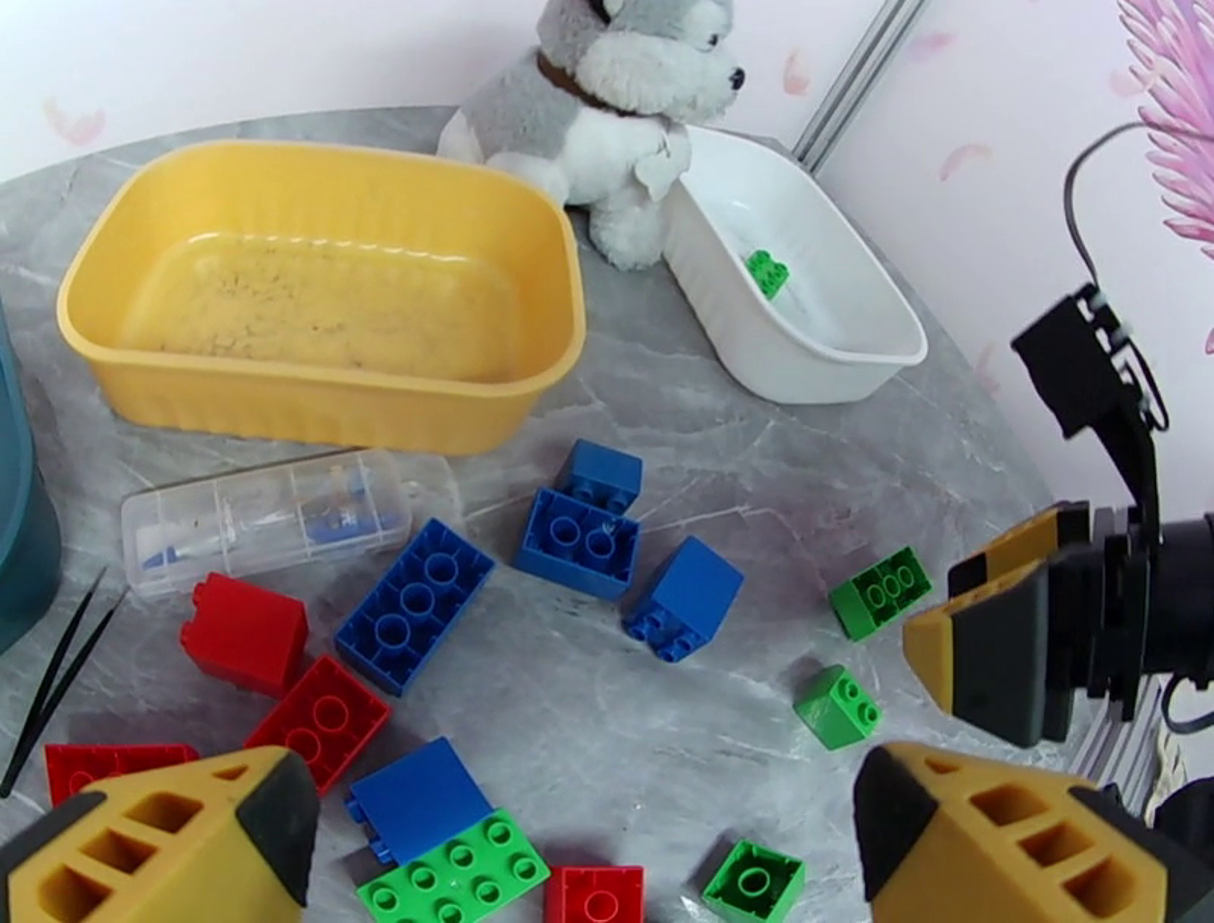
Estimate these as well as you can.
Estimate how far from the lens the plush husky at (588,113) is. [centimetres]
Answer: 30.3
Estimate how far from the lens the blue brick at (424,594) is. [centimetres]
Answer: 23.3
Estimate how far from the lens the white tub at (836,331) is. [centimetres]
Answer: 46.0
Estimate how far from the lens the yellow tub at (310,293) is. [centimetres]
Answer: 30.8
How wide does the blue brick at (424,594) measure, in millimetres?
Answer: 32
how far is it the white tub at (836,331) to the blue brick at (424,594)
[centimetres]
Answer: 37.5
